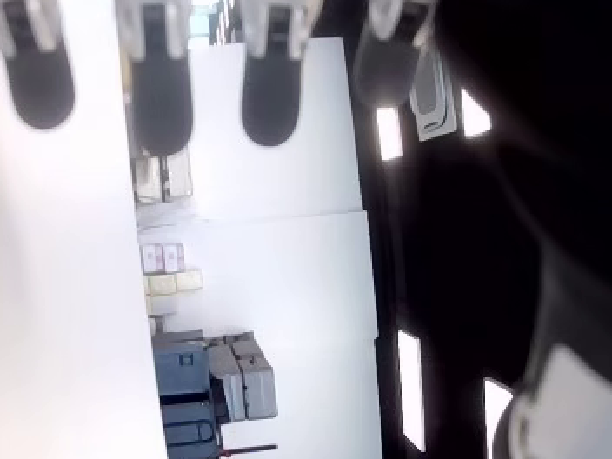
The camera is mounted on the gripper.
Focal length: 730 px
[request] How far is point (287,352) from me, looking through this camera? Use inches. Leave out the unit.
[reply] 186.9
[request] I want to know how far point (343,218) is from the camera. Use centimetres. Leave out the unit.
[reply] 466.8
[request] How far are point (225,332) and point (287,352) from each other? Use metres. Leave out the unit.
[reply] 0.431
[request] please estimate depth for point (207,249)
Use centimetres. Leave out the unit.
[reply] 466.1
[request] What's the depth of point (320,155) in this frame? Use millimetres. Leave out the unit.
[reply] 4608
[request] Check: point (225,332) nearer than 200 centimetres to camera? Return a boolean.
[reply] false
